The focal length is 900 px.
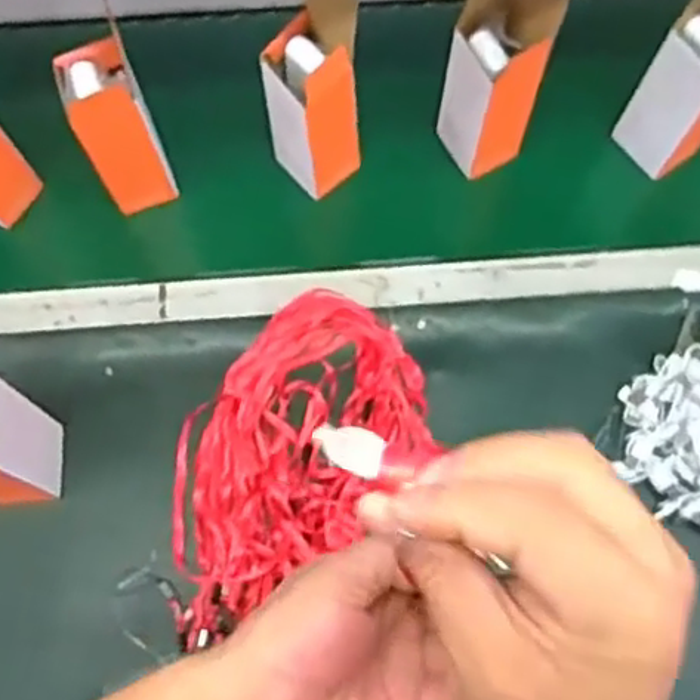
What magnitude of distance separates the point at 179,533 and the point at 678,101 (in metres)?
0.56

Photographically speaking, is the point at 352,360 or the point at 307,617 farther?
the point at 352,360

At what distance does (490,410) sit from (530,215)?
30.9cm

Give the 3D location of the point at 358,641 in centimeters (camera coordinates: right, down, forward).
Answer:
(0.4, 12.1, 38.9)

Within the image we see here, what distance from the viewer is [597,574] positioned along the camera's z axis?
260 mm

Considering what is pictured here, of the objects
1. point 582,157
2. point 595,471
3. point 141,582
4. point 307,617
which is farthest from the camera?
point 582,157

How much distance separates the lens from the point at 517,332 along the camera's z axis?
0.81m

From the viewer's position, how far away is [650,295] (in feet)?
2.71

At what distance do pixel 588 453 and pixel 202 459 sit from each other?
54.3cm

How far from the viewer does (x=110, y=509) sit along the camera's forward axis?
78.0 cm

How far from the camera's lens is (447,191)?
39.30 inches

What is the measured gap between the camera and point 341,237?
100.6 cm

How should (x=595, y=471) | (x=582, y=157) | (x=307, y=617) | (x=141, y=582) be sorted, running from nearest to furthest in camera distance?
(x=595, y=471)
(x=307, y=617)
(x=141, y=582)
(x=582, y=157)

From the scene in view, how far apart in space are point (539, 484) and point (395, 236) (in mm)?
767

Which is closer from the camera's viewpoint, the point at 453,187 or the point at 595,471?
the point at 595,471

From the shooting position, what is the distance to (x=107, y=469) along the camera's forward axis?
0.79 meters

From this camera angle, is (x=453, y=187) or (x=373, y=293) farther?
(x=453, y=187)

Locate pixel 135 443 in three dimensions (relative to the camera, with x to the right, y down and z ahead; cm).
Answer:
(-18.5, 7.9, 78.7)

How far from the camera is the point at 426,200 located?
1.00m

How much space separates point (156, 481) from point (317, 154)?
0.31 metres

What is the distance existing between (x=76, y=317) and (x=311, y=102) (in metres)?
0.30

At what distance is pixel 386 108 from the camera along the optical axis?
94.7 centimetres

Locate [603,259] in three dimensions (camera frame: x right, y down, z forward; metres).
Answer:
(0.242, -0.087, 0.854)
